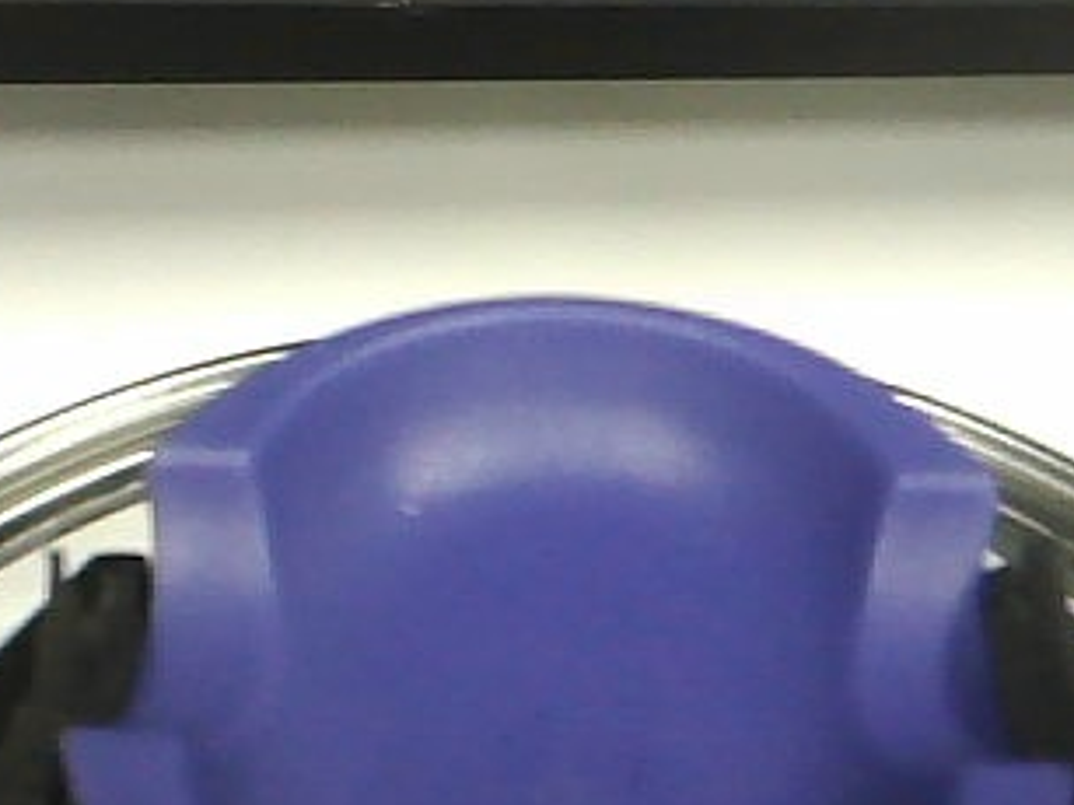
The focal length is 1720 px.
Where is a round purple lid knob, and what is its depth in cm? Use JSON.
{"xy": [550, 757], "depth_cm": 11.0}
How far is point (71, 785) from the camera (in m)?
0.093
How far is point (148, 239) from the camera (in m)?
0.408
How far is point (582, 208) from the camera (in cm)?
43.4
